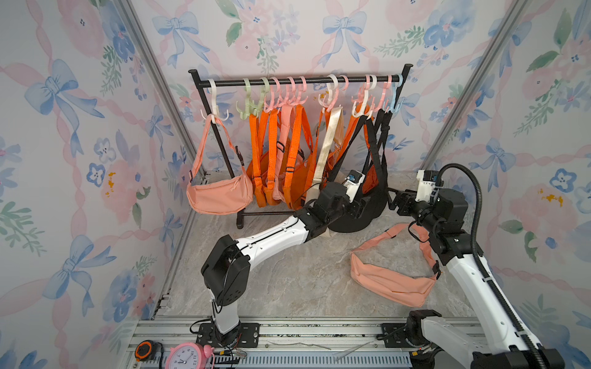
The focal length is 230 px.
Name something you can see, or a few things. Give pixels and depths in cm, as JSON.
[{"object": "pink alarm clock", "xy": [190, 353], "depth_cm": 70.4}, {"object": "white hook", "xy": [215, 114], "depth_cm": 73.2}, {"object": "orange black tape measure", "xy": [150, 350], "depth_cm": 70.5}]
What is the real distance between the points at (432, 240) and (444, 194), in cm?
11.6
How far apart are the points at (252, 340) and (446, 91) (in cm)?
118.0
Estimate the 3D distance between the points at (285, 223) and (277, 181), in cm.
35.7
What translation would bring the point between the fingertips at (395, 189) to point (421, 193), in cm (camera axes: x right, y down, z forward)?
3.2, 1.3, -10.1
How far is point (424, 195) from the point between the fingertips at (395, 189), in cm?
10.9
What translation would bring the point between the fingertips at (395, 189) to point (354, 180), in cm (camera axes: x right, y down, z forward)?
-15.6, -2.3, -9.1
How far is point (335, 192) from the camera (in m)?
0.596
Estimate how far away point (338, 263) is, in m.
0.919
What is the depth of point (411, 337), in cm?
69.1
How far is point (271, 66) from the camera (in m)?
0.868
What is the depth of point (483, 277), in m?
0.467
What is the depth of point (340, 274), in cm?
89.2
